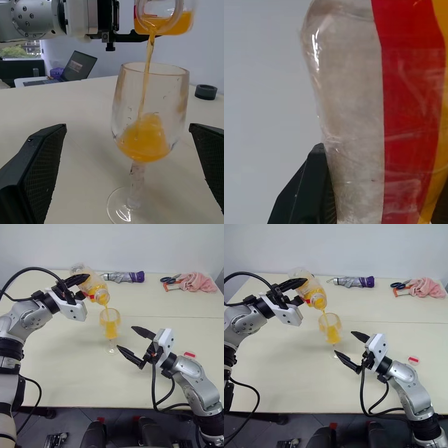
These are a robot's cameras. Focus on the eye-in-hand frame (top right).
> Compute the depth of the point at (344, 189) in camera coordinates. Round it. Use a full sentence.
In camera coordinates, the point at (344, 189) has a depth of 7 cm.
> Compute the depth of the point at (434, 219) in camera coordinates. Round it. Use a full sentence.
In camera coordinates, the point at (434, 219) has a depth of 7 cm.
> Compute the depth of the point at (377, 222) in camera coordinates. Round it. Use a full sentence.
In camera coordinates, the point at (377, 222) has a depth of 7 cm.
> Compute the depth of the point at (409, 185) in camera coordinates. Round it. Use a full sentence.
In camera coordinates, the point at (409, 185) has a depth of 6 cm.
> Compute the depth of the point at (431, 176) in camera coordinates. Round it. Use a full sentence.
In camera coordinates, the point at (431, 176) has a depth of 6 cm.
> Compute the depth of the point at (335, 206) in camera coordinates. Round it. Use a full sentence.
In camera coordinates, the point at (335, 206) has a depth of 8 cm.
